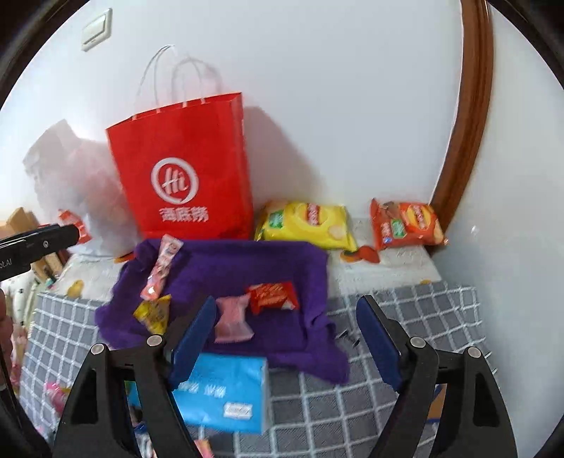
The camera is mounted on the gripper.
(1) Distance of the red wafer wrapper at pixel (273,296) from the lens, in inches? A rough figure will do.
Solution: Roughly 12 in
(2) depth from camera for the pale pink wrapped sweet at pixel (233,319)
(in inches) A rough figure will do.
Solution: Roughly 11 in
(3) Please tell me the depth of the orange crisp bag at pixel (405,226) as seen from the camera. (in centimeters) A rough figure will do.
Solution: Roughly 42 cm
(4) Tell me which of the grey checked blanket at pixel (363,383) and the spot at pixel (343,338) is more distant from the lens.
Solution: The spot at pixel (343,338)
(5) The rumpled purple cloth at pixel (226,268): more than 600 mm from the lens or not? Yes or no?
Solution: No
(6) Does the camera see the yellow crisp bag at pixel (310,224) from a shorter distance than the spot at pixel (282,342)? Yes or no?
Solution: No
